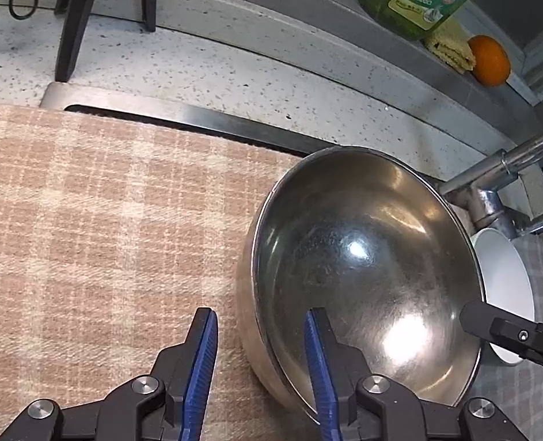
camera depth of the spot at x=299, y=405: 11.4 centimeters
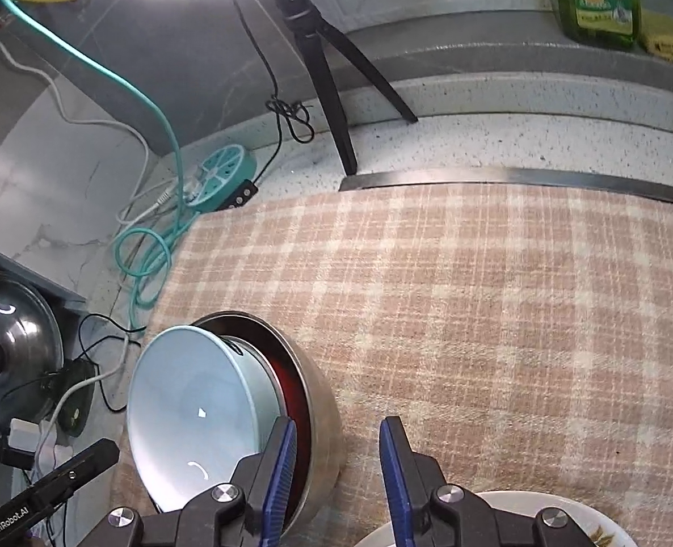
camera depth of the spot at x=373, y=173: 36.1 centimeters
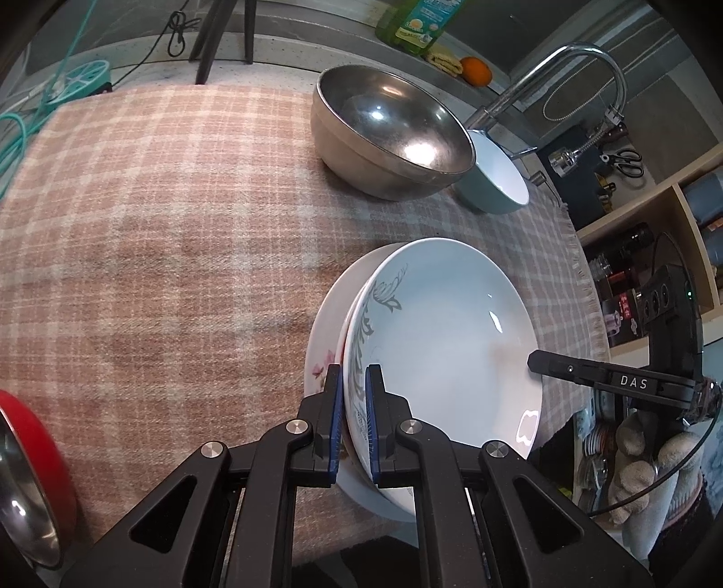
camera depth of the spot at x=170, y=161: 15.9 centimeters
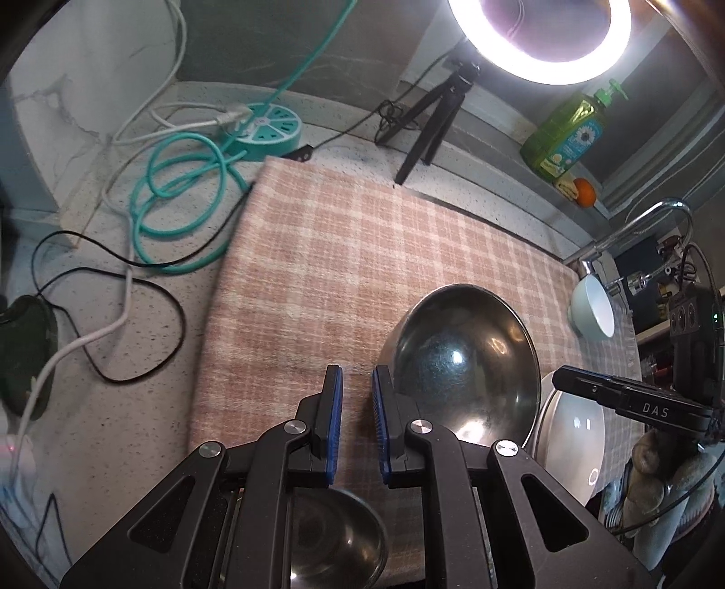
camera depth of the spot at x=416, y=495: 19.3 centimeters
